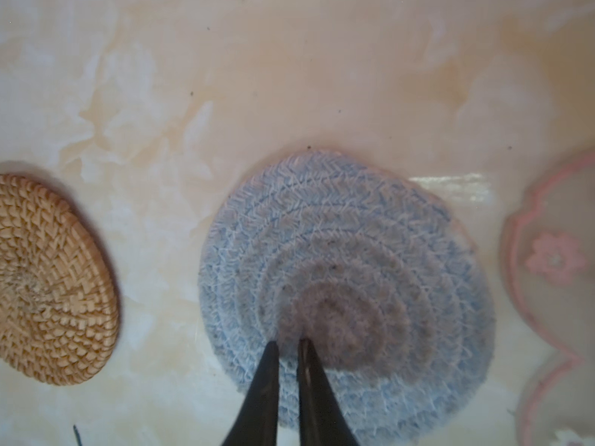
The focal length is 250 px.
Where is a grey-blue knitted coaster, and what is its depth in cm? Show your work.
Location: (337, 255)
Edge pixels: (204, 244), (488, 363)
Size in the image = √((488 − 204)² + (363 − 244)²) = 308 px
Actual size ≈ 11.1 cm
Depth = focal length × actual size / size in the image = 250 × 11.1 / 308 = 9.0 cm
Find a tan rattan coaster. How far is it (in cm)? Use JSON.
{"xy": [29, 272], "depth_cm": 12.6}
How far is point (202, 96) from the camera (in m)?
0.092
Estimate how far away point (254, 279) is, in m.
0.097
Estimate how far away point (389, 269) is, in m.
0.084
